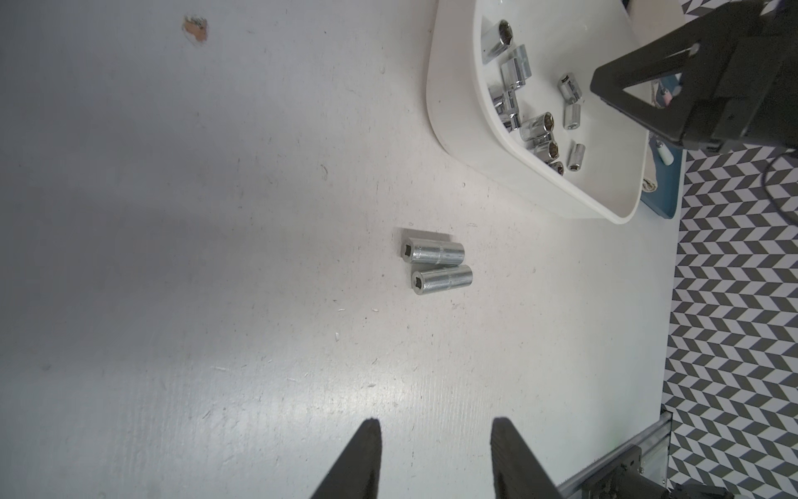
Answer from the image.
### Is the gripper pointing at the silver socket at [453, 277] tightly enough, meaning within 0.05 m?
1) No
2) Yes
2)

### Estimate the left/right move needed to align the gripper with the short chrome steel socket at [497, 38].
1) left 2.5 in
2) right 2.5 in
2)

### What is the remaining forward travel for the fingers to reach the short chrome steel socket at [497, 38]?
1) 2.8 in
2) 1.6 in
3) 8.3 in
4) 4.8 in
3)

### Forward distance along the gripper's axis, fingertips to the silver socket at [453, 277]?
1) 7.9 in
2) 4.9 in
2)

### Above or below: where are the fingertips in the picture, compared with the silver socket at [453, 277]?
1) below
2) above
1)

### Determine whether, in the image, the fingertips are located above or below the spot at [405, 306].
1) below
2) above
1)

